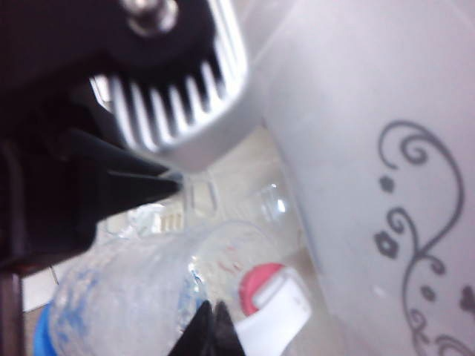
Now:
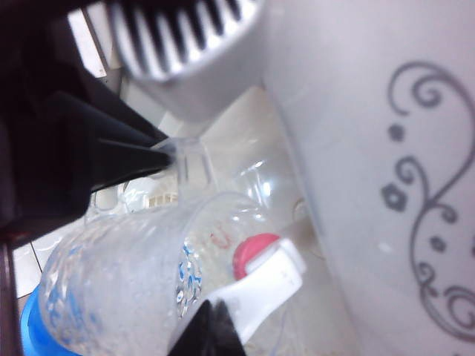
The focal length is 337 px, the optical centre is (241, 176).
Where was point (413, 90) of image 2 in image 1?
[401, 146]
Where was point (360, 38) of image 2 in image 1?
[351, 93]
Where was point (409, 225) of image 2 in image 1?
[401, 272]
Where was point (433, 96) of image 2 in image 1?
[420, 155]
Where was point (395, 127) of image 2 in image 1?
[386, 179]
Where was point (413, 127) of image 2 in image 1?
[402, 180]
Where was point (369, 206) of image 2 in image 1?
[364, 250]
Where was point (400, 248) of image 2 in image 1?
[393, 293]
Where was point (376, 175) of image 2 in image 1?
[369, 221]
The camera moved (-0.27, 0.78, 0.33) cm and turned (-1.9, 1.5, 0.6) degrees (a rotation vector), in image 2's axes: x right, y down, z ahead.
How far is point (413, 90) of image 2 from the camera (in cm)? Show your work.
Match in image 1: (401, 146)
Lens distortion: small
Without the rotation = (401, 146) rotated by (1.9, -1.5, -0.6) degrees = (390, 134)
Disparity in y = 134 − 90 = 44 px
Pixels from centre = 134 − 176 = -42 px
Depth = (focal length × move down − pixels from centre × move ahead) ÷ disparity = (337 × 0.78 − (-42) × 0.33) ÷ 44 = (262.86 − (-13.86)) ÷ 44 = 276.72 ÷ 44 = 6.3 cm
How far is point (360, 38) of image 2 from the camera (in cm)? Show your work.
Match in image 1: (351, 93)
Lens distortion: small
Without the rotation = (351, 93) rotated by (1.9, -1.5, -0.6) degrees = (341, 81)
Disparity in y = 81 − 38 = 43 px
Pixels from centre = 81 − 176 = -95 px
Depth = (focal length × move down − pixels from centre × move ahead) ÷ disparity = (337 × 0.78 − (-95) × 0.33) ÷ 43 = (262.86 − (-31.35)) ÷ 43 = 294.21 ÷ 43 = 6.8 cm
